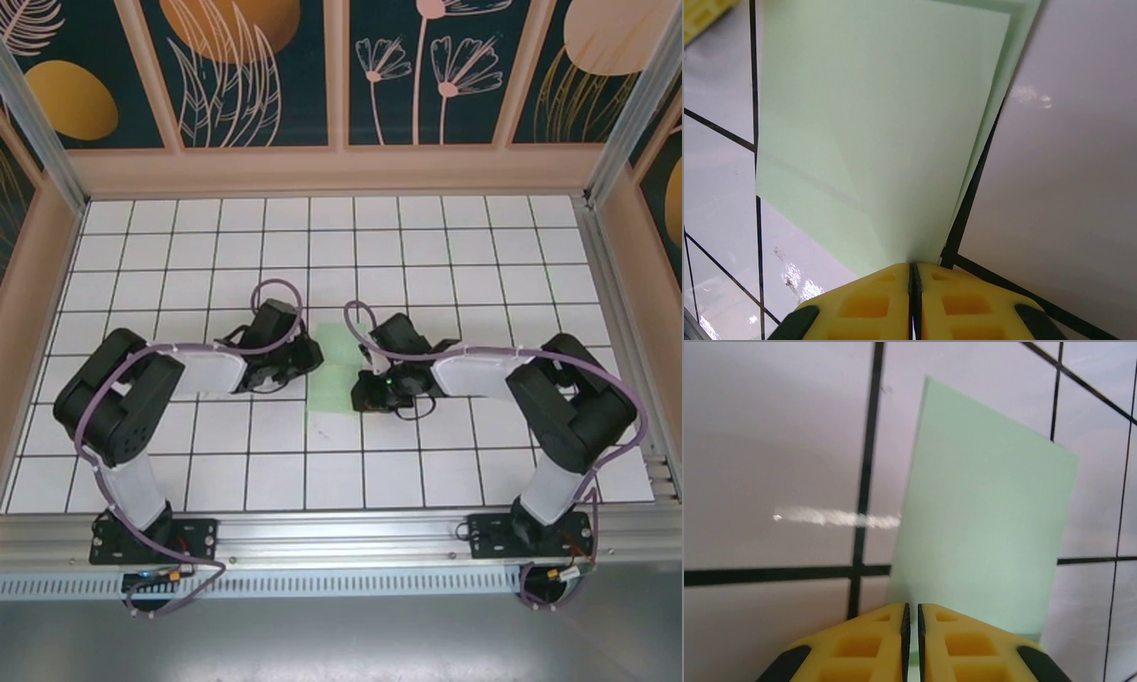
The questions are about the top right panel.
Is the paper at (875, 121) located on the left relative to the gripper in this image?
yes
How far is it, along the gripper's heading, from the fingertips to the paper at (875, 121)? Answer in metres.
The paper at (875, 121): 0.017 m.
